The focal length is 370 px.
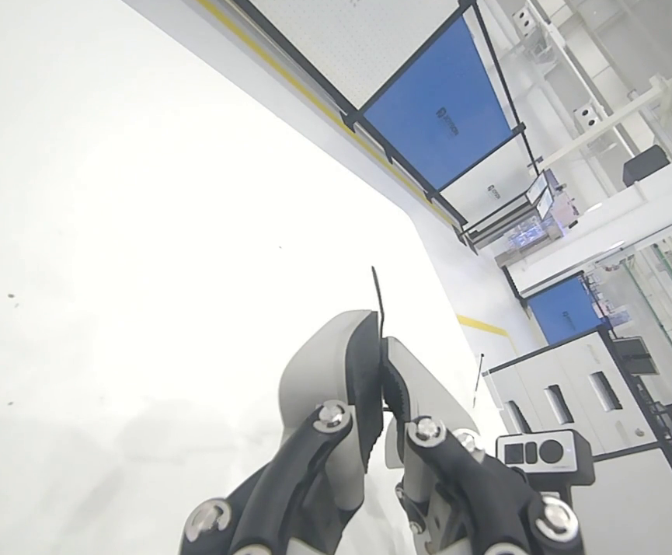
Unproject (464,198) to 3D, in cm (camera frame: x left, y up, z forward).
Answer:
(-131.4, 78.1, 358.1)

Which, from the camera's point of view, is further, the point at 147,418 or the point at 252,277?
the point at 252,277

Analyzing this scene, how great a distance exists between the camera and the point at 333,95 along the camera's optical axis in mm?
2532

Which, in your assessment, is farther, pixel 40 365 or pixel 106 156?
pixel 106 156

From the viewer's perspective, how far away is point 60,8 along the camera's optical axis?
1.017 feet

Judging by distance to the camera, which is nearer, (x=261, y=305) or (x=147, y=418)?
(x=147, y=418)

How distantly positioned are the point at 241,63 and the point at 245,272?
196.6 centimetres

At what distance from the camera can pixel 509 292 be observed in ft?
12.711

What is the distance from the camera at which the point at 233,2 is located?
204.5cm

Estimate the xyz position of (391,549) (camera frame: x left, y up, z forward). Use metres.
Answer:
(-0.043, -0.213, 0.242)

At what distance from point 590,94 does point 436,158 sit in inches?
100.26

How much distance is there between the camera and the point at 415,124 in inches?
110.53

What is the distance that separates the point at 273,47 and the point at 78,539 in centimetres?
257.2

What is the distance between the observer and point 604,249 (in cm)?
330.8

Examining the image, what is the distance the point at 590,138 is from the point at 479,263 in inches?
76.30

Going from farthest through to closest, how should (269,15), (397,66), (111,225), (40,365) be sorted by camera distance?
(397,66) → (269,15) → (111,225) → (40,365)

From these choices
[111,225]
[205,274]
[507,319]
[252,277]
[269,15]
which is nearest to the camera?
[111,225]

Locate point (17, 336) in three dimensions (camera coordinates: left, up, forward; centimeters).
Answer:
(14.0, -2.8, 17.0)

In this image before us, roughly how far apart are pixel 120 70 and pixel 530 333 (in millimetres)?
4074

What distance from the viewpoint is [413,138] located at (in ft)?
9.531

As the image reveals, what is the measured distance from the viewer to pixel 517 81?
4.505 meters

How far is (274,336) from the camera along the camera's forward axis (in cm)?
28.3

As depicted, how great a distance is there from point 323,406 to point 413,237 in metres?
0.608
